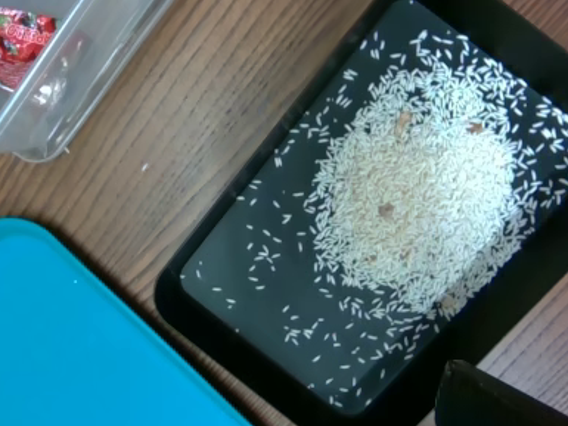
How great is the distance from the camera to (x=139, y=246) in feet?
1.116

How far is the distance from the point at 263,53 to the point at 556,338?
0.914ft

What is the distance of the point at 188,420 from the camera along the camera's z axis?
35.6 centimetres

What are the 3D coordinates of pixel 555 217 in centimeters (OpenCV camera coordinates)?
(17.5, 0.3, 34.4)

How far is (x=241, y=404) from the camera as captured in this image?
35.8 centimetres

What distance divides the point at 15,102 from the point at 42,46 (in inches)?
3.96

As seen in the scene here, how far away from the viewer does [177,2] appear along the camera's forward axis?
1.044 feet

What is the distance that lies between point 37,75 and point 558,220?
0.331 m

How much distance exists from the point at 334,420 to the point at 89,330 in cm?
19.2

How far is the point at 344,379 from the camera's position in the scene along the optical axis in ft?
1.170

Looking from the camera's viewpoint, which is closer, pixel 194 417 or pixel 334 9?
pixel 334 9

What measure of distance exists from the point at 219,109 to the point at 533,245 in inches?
8.98

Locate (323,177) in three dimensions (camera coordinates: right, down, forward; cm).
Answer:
(2.6, -2.4, 33.5)

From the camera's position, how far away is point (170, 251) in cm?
34.1

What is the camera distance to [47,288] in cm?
33.9

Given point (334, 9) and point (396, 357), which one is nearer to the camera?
point (334, 9)

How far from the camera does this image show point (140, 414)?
13.96 inches

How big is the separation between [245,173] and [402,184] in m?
0.105

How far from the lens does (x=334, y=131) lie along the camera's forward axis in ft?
1.087

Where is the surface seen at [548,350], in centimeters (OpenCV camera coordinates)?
(17.8, 9.4, 35.9)
